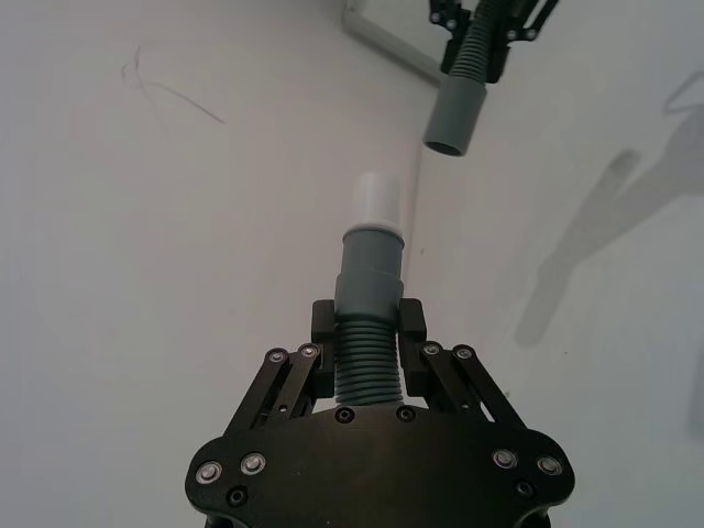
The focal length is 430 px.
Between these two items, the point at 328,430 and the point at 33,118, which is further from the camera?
the point at 33,118

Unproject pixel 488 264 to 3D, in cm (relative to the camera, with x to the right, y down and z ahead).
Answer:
(13.3, -0.1, 41.6)

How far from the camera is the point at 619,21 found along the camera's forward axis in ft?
1.575

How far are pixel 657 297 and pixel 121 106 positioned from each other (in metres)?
0.642

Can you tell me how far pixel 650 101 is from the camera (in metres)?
0.354

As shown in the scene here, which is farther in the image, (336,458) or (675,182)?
(675,182)

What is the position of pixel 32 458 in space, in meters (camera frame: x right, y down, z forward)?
(-0.269, 0.163, 0.362)

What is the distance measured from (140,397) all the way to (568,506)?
0.373 m

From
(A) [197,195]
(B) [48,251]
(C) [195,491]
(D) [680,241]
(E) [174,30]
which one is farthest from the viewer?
(E) [174,30]

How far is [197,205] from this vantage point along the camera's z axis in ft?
1.862

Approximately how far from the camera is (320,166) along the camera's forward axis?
2.305 feet

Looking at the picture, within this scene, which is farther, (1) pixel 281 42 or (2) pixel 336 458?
(1) pixel 281 42

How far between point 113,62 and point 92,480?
0.548 m

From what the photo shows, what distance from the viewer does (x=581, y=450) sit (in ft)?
0.749

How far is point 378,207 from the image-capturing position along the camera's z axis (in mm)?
178

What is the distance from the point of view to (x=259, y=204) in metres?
0.612

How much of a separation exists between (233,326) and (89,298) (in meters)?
0.152

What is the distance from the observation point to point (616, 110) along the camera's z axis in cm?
38.9

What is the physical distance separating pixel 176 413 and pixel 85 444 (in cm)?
7.9

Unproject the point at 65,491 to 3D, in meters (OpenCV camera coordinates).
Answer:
(-0.239, 0.189, 0.359)

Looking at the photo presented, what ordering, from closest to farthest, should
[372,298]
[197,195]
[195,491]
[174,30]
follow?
[195,491]
[372,298]
[197,195]
[174,30]

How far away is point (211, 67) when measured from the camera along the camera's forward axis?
0.698 metres

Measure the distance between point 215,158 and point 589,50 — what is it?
499 millimetres
